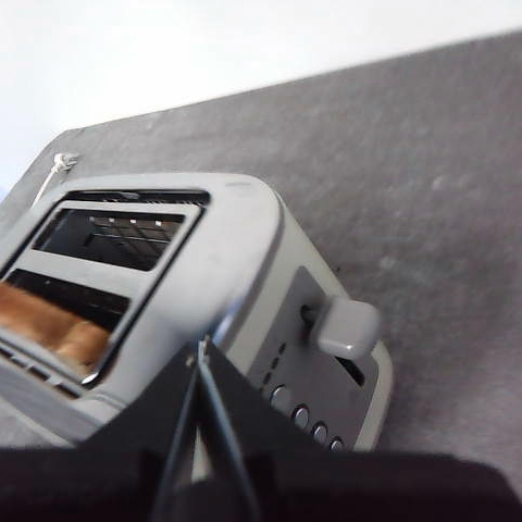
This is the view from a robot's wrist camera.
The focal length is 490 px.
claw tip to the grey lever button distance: 4.4 in
